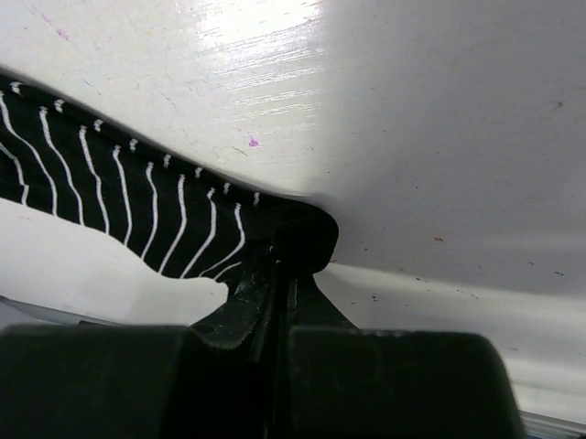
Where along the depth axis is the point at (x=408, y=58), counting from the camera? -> About 7.0 cm from the camera.
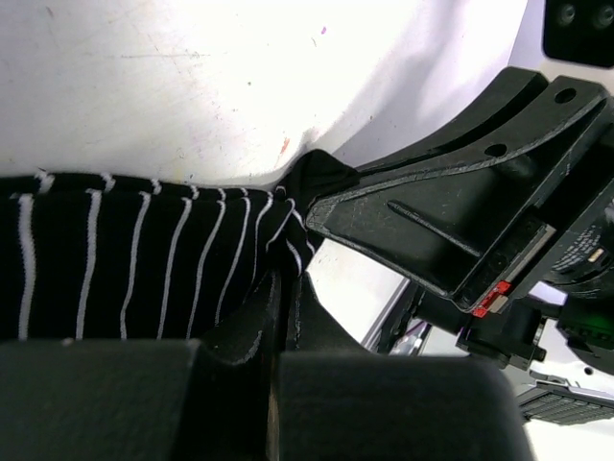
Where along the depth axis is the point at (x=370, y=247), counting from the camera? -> About 15.9 cm from the camera.
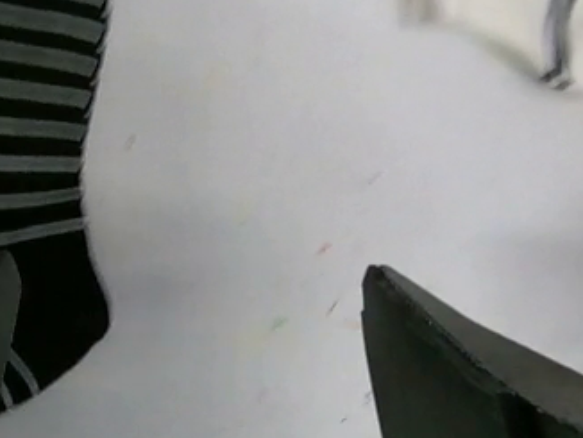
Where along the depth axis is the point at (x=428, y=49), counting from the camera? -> About 34.0 cm from the camera.
